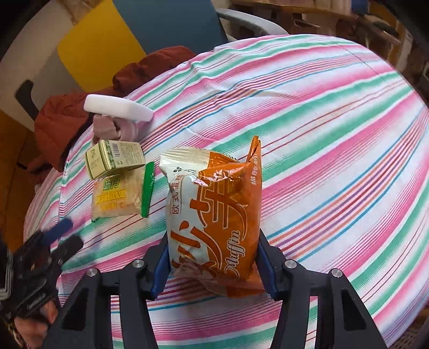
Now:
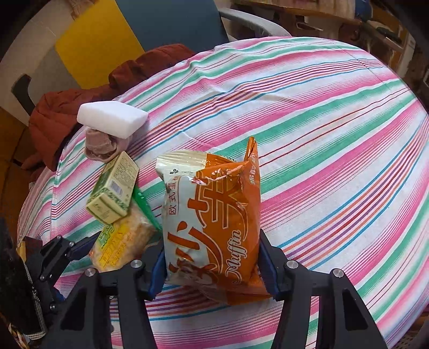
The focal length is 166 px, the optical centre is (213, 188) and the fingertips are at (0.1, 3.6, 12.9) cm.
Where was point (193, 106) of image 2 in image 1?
[196, 104]
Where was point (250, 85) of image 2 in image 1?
[249, 83]
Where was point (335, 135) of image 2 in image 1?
[330, 126]
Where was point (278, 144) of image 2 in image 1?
[277, 136]
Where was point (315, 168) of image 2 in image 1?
[312, 157]
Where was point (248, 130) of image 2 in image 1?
[248, 124]
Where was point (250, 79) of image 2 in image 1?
[249, 77]
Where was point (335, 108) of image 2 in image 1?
[330, 101]
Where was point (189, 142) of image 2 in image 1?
[193, 137]
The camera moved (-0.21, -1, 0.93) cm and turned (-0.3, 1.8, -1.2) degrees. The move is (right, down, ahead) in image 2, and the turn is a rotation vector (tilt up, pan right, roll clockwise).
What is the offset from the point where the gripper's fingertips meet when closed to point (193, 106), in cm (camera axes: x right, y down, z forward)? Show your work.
Same point in image 1: (196, 104)
Lens distortion: small
With the camera's turn undone = (196, 104) rotated by (0.3, -1.8, 1.2) degrees = (192, 102)
Shift in y = 102 − 106 = -4 px, too small to triangulate
Depth ≈ 18.3 cm
Right of the camera ≈ -2.5 cm
Down from the camera ≈ -9.9 cm
From the fingertips = (right, down, depth) − fingertips = (-2.5, -9.9, 18.3) − (0.1, 3.6, 12.9) = (-2.6, -13.5, 5.4) cm
Is that point where the fingertips would close? no
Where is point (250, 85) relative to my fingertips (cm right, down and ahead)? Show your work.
Same point in image 1: (249, 83)
Lens distortion: too large to triangulate
Depth ≈ 17.2 cm
Right of the camera ≈ 4.5 cm
Down from the camera ≈ -12.6 cm
From the fingertips = (right, down, depth) − fingertips = (4.5, -12.6, 17.2) − (0.1, 3.6, 12.9) = (4.4, -16.2, 4.3) cm
Is that point where the fingertips would close? no
